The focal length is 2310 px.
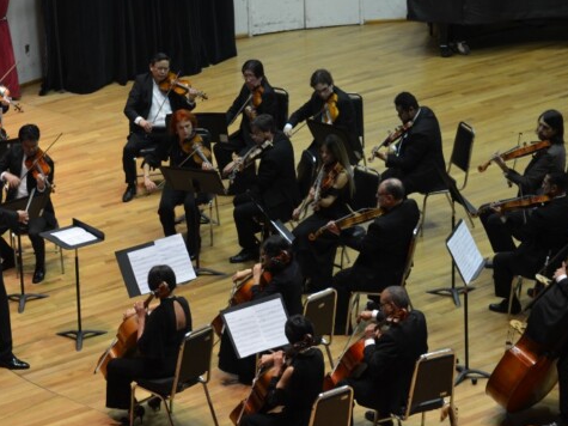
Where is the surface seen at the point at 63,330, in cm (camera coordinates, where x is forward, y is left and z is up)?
(1558, 148, -79)

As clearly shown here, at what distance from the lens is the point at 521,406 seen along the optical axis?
12956mm

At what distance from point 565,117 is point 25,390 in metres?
8.78

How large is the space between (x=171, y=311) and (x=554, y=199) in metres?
3.13

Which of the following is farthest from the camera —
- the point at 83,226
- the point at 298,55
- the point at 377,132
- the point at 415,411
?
the point at 298,55

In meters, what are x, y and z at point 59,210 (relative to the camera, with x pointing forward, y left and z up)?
(19.15, 1.86, 0.02)

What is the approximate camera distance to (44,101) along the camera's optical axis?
24.4 metres

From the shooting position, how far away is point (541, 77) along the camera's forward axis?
78.8ft

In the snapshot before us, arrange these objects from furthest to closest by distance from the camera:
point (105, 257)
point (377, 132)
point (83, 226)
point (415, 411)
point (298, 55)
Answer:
point (298, 55)
point (377, 132)
point (105, 257)
point (83, 226)
point (415, 411)

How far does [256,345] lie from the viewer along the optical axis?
40.7ft

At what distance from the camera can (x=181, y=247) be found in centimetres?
1395

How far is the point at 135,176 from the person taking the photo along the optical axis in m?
19.5

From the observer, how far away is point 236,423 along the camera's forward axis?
12.4 metres

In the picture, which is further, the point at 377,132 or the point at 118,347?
the point at 377,132

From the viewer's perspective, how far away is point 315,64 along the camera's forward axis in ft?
85.1

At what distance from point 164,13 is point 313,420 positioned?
1452cm

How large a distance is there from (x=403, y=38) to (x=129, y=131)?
259 inches

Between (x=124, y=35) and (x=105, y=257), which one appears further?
(x=124, y=35)

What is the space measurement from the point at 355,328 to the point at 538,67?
10.9 meters

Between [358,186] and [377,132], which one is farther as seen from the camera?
[377,132]

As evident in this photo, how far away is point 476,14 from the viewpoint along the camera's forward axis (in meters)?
25.2

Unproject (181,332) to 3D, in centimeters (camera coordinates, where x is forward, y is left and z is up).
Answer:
(1285, 57, -66)

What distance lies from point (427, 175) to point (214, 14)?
30.3ft
